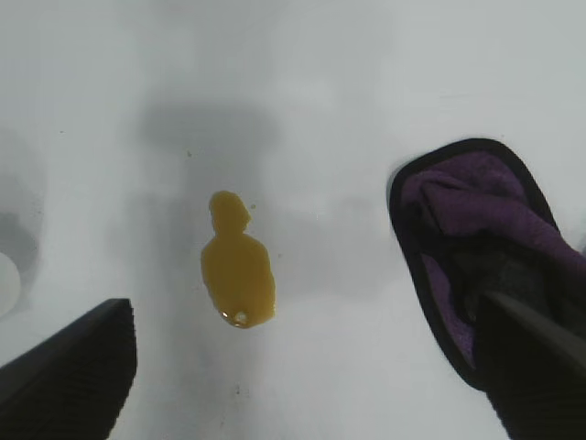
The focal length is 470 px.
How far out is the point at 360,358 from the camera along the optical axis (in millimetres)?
265

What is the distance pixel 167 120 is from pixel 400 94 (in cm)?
15.7

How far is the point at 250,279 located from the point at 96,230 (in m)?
0.119

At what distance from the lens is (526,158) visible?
25.9 centimetres

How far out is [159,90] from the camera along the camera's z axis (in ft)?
1.078

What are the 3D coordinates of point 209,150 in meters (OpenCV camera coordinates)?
(-0.058, -0.039, 0.311)

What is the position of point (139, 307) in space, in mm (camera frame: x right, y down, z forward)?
(-102, 64, 308)

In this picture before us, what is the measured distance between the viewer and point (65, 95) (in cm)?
34.8

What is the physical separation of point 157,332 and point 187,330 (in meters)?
0.021

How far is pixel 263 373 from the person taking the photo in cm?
27.9

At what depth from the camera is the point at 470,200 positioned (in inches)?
9.84

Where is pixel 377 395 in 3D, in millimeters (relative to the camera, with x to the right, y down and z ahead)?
(45, 102, 260)

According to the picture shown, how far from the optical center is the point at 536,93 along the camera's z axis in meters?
0.263

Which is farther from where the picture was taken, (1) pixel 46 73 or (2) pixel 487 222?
(1) pixel 46 73

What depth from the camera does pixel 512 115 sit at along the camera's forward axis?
26.4cm

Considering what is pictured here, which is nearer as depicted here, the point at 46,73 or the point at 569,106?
the point at 569,106

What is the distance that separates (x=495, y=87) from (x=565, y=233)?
0.089m

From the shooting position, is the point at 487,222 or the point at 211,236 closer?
the point at 487,222

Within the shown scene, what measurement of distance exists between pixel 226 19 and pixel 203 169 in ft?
0.343

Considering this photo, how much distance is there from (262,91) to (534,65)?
16.1 centimetres

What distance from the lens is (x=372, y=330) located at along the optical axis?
0.266 metres
